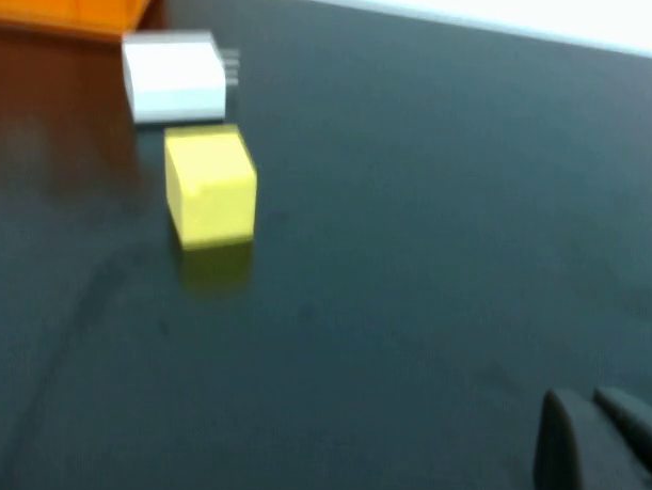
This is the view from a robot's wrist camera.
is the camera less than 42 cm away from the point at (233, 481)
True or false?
true
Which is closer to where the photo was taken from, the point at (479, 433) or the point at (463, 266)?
the point at (479, 433)
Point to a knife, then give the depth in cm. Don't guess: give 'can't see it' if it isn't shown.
can't see it
